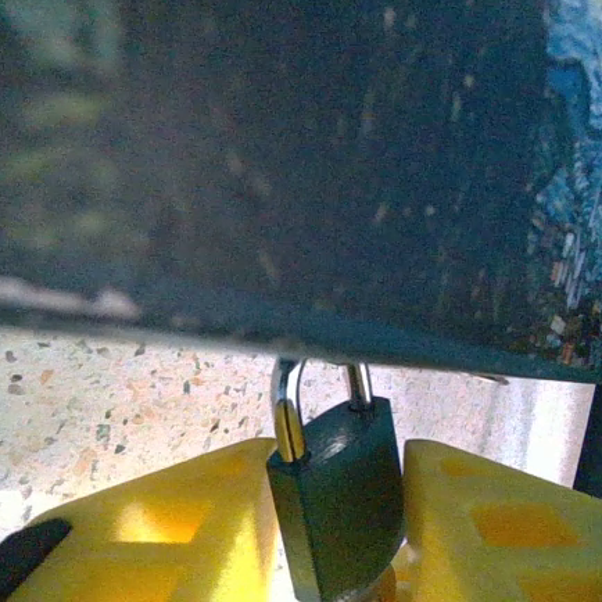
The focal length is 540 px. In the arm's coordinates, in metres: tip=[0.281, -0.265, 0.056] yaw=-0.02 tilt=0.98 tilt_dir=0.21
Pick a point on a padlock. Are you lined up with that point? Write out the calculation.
Padlock: at (334, 469)
Spot straight below the gripper: (340, 466)
Gap right in the picture ≈ -0.010 m
Gap up in the picture ≈ 0.008 m
Picture right, in the arm's axes = (cos(yaw), sin(yaw)) = (cos(-0.02), sin(-0.02)) = (1.000, -0.020)
Picture up, in the arm's axes = (-sin(yaw), cos(yaw)) = (0.020, 1.000)
Move = gap right · picture right + gap up · picture up = -0.010 · (1.000, -0.020) + 0.008 · (0.020, 1.000) = (-0.010, 0.008) m
New position = tip + move = (0.281, -0.265) + (-0.010, 0.008) = (0.271, -0.257) m
Distance to move = √((-0.010)² + 0.008²) = 0.013 m
Lined up (within 0.02 m)? 0.013 < 0.02, so yes
